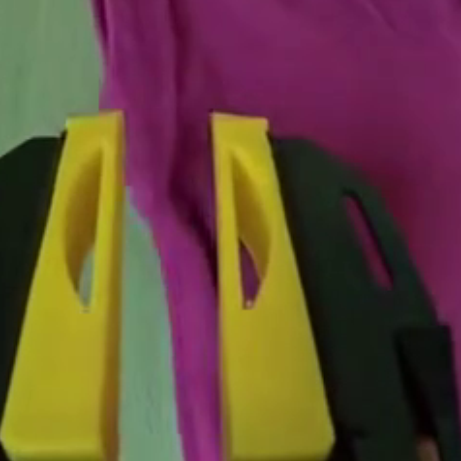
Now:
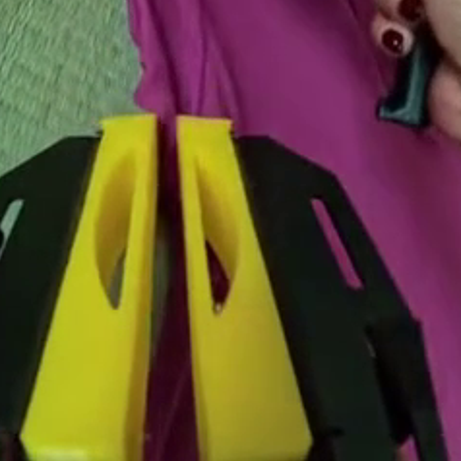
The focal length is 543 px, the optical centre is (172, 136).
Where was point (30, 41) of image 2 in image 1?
hidden
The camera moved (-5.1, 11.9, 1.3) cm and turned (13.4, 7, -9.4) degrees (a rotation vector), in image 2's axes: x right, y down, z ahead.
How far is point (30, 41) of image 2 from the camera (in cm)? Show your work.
Match in image 1: hidden, so can't triangulate
Estimated depth ~ 19.0 cm
